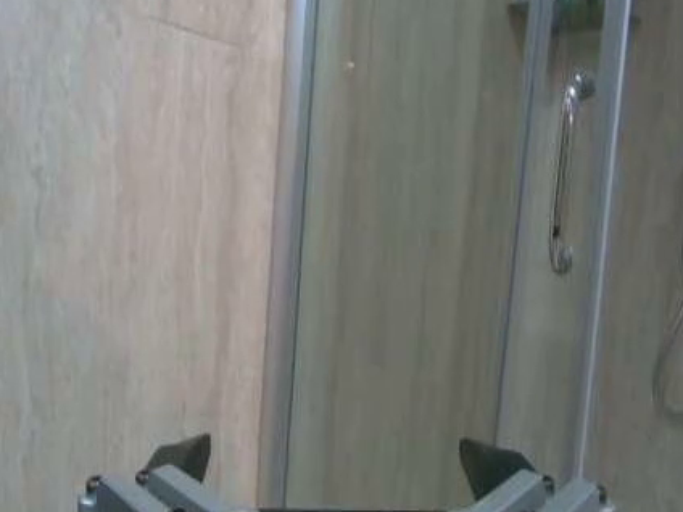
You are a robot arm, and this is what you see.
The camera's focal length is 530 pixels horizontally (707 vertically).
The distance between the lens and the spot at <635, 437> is 1171 millimetres.
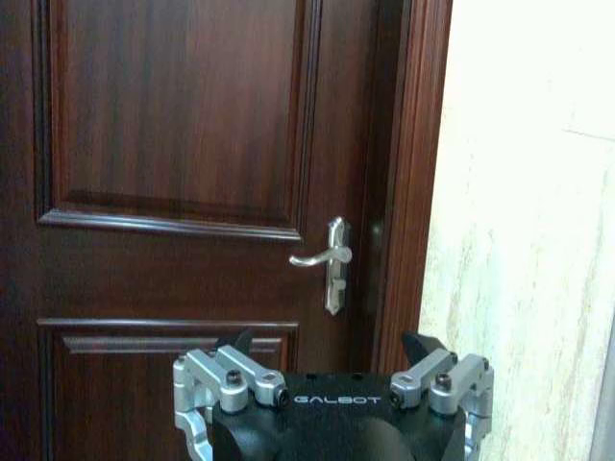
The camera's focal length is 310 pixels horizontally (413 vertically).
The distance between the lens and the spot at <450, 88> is 538 millimetres.
